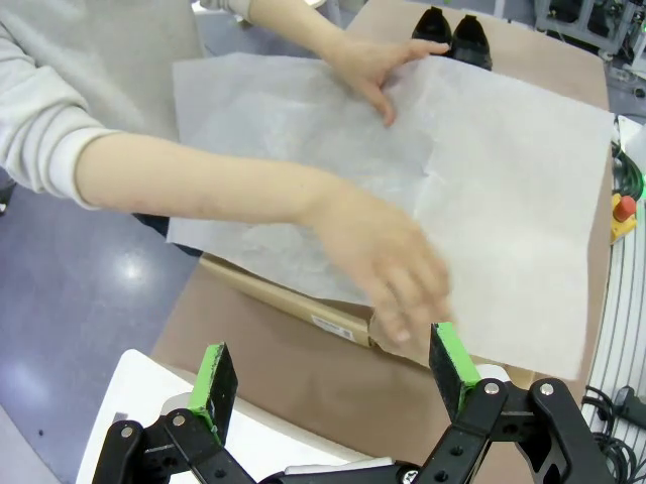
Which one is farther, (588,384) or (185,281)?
(185,281)

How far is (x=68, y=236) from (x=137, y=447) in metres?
2.347

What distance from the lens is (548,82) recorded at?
59.2cm

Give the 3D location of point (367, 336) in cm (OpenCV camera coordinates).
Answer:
(4.6, 9.3, 37.4)

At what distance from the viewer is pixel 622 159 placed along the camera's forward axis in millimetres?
596

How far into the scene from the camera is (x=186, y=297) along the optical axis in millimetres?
527

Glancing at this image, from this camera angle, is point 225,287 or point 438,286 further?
point 225,287

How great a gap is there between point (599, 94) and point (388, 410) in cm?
74.0

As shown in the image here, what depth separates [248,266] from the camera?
0.399 m

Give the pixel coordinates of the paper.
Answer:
(505, 202)

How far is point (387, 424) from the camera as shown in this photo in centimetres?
41.9

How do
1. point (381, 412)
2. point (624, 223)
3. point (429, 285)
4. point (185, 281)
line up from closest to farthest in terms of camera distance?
1. point (429, 285)
2. point (381, 412)
3. point (624, 223)
4. point (185, 281)

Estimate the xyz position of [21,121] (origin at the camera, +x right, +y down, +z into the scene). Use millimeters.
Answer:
(-326, -136, 281)

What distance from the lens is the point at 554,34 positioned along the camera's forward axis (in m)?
1.787

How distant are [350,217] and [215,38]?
2.513 m

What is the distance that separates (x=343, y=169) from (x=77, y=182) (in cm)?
30.7

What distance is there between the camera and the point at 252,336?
1.613ft

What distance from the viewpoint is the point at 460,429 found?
81 millimetres
